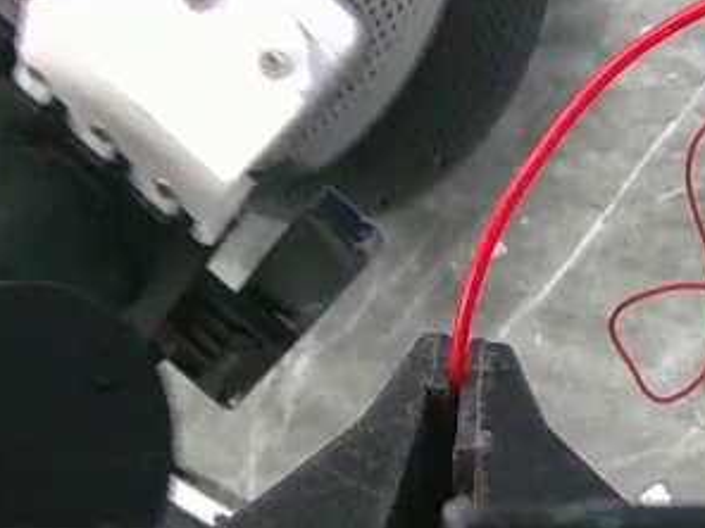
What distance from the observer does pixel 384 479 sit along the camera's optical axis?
9.4cm

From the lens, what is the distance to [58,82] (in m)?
0.224

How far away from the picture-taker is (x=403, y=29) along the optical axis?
33.2 centimetres

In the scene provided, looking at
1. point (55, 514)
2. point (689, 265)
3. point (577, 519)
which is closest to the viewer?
point (577, 519)

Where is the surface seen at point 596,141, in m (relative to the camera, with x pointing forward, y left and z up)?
(0.361, -0.088, 0.044)

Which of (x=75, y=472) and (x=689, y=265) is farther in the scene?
(x=689, y=265)

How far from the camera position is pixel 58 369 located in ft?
0.582

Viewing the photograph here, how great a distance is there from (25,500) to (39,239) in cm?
9.4

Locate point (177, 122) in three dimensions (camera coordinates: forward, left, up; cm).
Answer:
(21.2, 3.4, 2.8)

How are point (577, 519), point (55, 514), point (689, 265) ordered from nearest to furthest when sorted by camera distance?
1. point (577, 519)
2. point (55, 514)
3. point (689, 265)

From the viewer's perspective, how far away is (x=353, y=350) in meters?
0.417

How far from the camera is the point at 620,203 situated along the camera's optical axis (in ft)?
1.163

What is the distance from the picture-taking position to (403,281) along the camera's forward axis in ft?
1.329

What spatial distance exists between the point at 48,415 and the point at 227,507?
28.4cm

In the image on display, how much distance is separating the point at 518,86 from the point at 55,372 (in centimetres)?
24.7

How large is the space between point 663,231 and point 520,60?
8.4 centimetres

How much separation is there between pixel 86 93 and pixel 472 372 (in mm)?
126

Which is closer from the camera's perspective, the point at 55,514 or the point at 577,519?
the point at 577,519

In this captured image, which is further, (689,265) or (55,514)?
(689,265)

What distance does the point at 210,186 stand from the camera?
220 millimetres

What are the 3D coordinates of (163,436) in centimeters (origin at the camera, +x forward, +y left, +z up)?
(19.1, 3.2, -3.0)

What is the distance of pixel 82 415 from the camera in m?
0.180

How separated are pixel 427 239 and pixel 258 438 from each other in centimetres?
11.4
